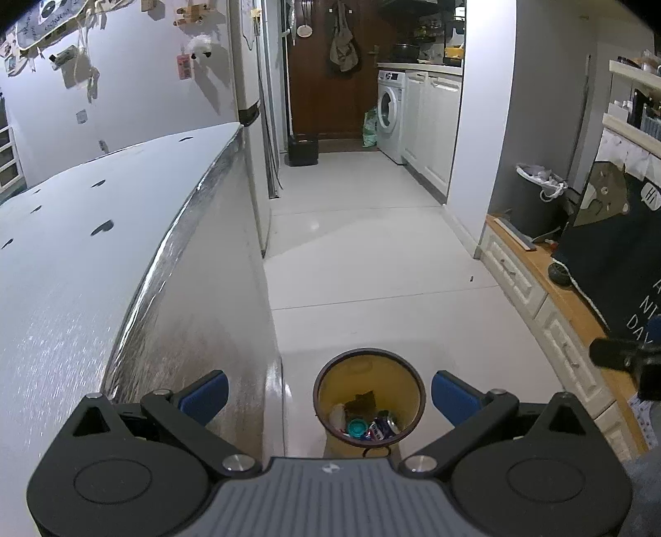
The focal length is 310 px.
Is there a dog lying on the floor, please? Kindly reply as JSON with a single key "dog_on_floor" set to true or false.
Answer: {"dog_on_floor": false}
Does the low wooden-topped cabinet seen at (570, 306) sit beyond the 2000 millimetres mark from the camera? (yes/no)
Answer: No
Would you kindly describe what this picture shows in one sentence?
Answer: A black gripper is held above a small open bin with some rubbish in it, on a pale tiled floor leading past a shiny-edged white surface and some drawers towards a kitchen area with a washing machine.
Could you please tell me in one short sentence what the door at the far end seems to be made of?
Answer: The door seems to be made of dark brown wood.
